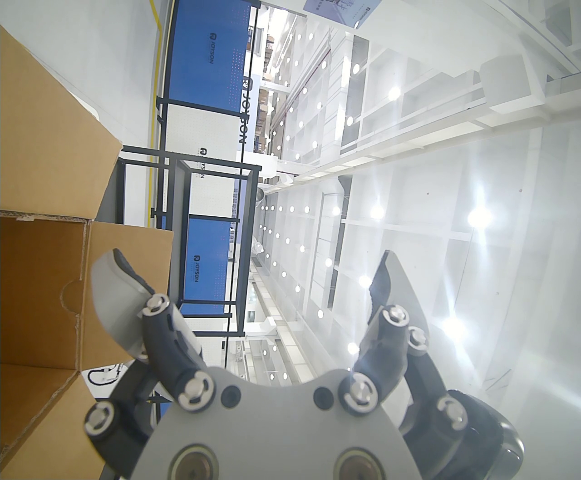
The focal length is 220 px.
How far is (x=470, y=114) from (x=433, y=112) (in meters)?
0.608

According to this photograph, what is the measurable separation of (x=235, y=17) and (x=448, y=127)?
144.11 inches

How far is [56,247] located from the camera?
26.6 centimetres

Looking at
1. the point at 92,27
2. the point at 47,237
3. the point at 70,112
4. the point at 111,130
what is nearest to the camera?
the point at 70,112

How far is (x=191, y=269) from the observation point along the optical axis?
306.5cm

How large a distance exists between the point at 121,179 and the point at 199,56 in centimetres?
245.8

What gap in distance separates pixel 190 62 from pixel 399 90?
11.291ft

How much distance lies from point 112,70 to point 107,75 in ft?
0.320

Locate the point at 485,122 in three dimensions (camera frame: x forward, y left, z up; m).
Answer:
(3.527, -3.661, 2.136)

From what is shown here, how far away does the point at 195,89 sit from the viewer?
2.658 metres

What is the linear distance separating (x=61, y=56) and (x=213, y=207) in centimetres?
204.8

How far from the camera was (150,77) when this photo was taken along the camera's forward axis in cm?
228.1

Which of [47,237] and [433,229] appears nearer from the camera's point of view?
[47,237]

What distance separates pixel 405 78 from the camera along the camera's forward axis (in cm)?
357.3

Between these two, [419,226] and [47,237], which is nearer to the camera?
[47,237]

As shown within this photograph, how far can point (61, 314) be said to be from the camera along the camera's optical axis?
27.2 cm

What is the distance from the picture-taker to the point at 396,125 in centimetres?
392.0

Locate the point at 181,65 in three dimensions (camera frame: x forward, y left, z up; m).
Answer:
(2.551, 1.178, 2.198)

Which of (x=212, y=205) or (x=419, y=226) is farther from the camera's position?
(x=419, y=226)

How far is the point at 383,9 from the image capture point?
7.527 ft

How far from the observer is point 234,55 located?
2.660 metres

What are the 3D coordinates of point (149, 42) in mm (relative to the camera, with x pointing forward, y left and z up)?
(2064, 1319, 2068)

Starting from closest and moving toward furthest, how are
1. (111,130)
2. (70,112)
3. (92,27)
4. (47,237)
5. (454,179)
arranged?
(70,112), (47,237), (92,27), (111,130), (454,179)
